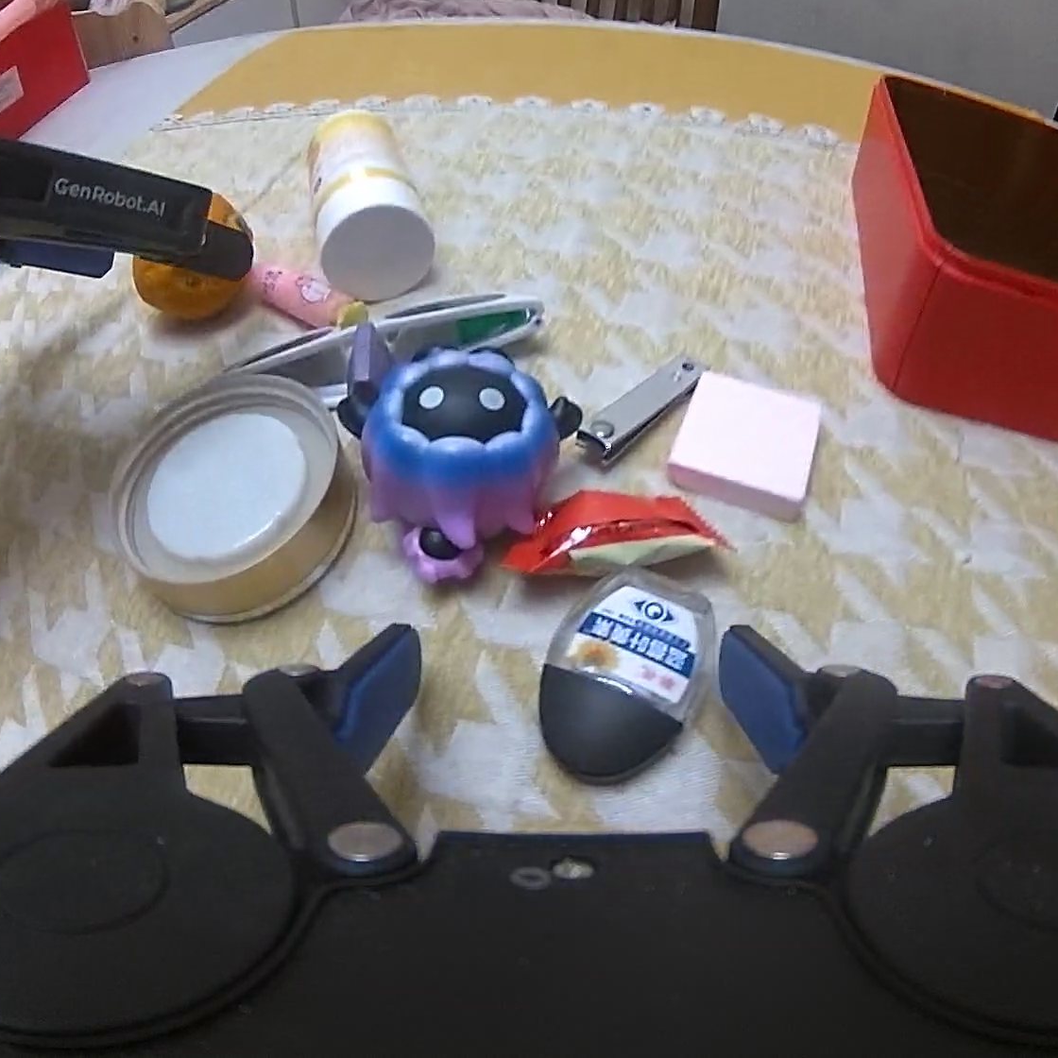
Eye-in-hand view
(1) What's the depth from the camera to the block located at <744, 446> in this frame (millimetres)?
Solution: 209 millimetres
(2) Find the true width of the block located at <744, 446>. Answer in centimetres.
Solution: 4.2 centimetres
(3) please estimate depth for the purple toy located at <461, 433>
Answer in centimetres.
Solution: 16.9 centimetres
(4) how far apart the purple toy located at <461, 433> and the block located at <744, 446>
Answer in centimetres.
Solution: 8.9 centimetres
